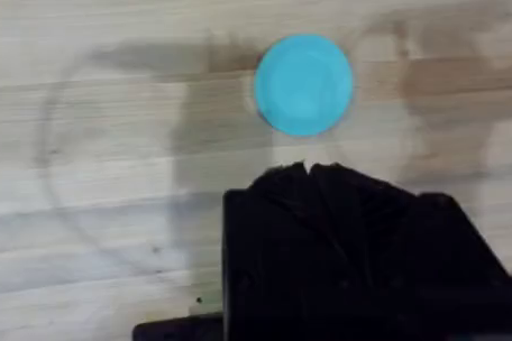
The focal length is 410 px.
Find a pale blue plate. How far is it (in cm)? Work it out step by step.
Location: (303, 75)
Edge pixels: (303, 35), (303, 135)
Span in the image = 135 − 35 = 100 px
Actual span ≈ 11.4 cm
Distance from the camera = focal length × actual span / span in the image = 410 × 11.4 / 100 = 46.7 cm
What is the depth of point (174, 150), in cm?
46.9
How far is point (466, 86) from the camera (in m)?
0.50
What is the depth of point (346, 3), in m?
0.47
